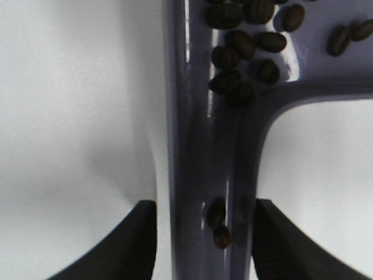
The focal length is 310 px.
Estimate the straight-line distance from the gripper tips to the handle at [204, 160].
24 mm
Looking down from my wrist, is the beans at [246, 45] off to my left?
no
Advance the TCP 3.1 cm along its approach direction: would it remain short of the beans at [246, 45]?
no
